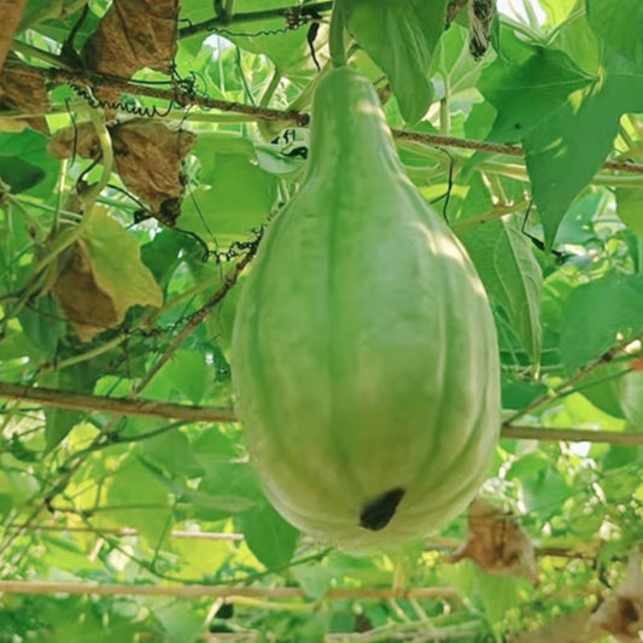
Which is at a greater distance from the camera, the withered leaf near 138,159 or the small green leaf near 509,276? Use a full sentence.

Of the pair the withered leaf near 138,159 and the small green leaf near 509,276, the one farther out is the small green leaf.

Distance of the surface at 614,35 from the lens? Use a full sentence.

In camera coordinates, the surface at 614,35 has a depth of 0.947 m.

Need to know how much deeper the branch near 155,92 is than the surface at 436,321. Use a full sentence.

Along the viewing axis, the branch near 155,92 lies beyond the surface at 436,321 by 0.176 m.

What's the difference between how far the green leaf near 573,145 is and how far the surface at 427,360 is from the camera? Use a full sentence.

The front-to-back separation from the surface at 427,360 back to the green leaf near 573,145 is 0.195 m.

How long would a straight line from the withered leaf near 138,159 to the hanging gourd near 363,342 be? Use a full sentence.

Going straight from the withered leaf near 138,159 to the hanging gourd near 363,342 covers 0.320 m.

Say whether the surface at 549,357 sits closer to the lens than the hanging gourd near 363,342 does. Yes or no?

No

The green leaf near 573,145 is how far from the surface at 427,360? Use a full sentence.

The 3D distance between the surface at 427,360 and the green leaf near 573,145 comes to 0.242 m.

